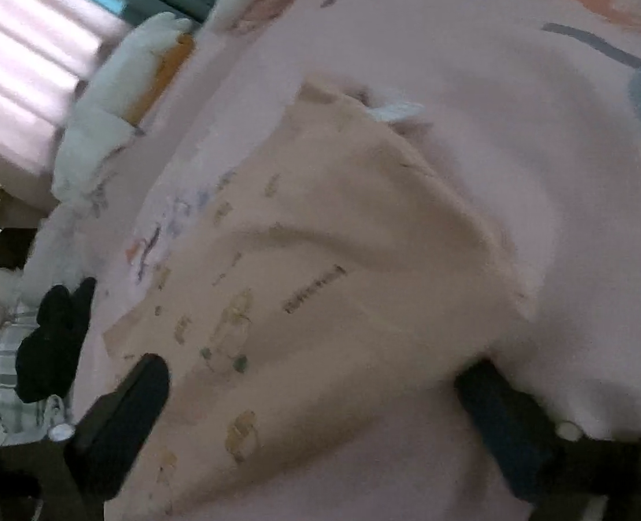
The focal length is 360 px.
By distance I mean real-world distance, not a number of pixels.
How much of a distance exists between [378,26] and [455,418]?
27.2 cm

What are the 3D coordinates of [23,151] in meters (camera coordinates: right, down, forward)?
(-1.409, -0.513, 1.200)

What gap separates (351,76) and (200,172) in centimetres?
24.6

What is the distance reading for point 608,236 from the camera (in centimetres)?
7.8

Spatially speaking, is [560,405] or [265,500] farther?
[265,500]

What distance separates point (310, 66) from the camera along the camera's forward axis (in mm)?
299

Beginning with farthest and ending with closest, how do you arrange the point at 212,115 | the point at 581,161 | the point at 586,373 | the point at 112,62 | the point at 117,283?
the point at 112,62 → the point at 117,283 → the point at 212,115 → the point at 581,161 → the point at 586,373

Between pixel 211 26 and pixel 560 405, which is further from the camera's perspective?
pixel 211 26

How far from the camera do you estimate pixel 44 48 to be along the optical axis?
0.93 meters

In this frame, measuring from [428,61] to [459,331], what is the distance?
0.15 m

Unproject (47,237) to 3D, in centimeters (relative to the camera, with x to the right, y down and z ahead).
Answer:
(-90.6, -7.4, 93.2)

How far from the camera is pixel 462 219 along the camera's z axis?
0.10 metres

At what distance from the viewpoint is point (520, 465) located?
61 mm

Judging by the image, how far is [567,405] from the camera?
0.230ft

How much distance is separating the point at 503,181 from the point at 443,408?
78 mm

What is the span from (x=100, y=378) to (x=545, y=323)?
0.53 metres

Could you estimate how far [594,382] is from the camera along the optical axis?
67 mm

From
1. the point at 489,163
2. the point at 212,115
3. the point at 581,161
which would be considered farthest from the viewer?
the point at 212,115

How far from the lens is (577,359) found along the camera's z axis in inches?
2.85

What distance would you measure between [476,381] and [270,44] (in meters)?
0.48

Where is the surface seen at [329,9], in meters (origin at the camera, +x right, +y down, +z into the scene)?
(0.011, -0.291, 0.342)

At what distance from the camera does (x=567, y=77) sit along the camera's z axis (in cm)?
10.1

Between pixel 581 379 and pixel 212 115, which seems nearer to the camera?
pixel 581 379
